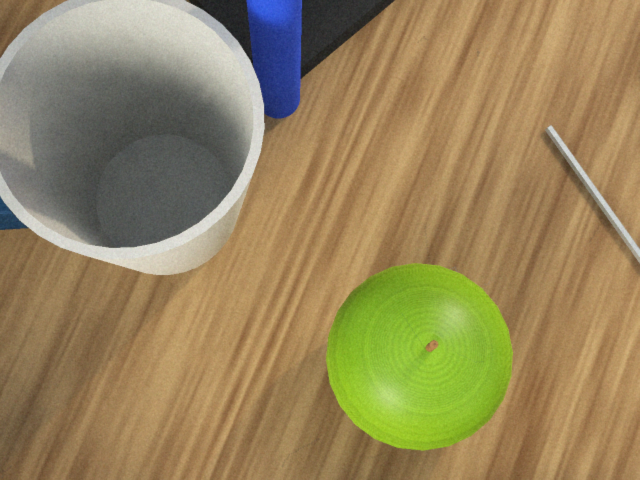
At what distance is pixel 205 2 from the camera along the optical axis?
38.3cm

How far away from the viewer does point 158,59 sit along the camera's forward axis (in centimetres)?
32.6

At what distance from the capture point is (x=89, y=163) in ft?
1.19

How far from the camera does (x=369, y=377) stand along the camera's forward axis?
318 mm

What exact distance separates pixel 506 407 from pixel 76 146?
0.574 ft

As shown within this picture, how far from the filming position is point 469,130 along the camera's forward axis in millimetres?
388

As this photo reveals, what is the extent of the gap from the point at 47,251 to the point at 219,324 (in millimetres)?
68

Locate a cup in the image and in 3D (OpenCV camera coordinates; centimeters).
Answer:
[129,131], at (-6.8, -3.9, 37.1)

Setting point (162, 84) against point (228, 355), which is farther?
point (228, 355)

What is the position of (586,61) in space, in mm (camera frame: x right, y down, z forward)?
(102, -68, 395)

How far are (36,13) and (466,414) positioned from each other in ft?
0.72

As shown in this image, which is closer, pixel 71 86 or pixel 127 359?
pixel 71 86

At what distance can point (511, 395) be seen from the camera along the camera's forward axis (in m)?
0.37

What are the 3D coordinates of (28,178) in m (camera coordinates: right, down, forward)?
(-0.086, -0.018, 0.306)

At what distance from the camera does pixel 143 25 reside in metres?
0.31

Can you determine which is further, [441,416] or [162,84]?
[162,84]

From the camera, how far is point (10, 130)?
298 mm

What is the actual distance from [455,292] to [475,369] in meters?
0.03
